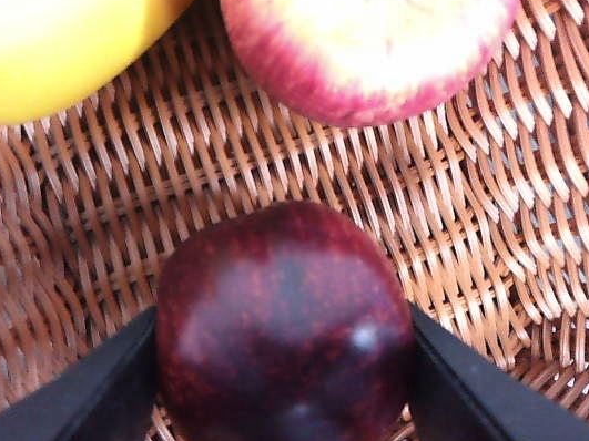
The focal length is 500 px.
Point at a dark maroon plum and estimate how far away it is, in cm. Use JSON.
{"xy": [285, 341], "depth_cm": 9.1}
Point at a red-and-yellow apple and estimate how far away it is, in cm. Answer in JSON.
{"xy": [374, 20], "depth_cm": 10.0}
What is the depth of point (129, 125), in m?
0.16
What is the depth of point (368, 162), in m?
0.16
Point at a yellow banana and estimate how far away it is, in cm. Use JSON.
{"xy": [42, 20], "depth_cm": 10.4}
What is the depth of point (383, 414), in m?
0.10
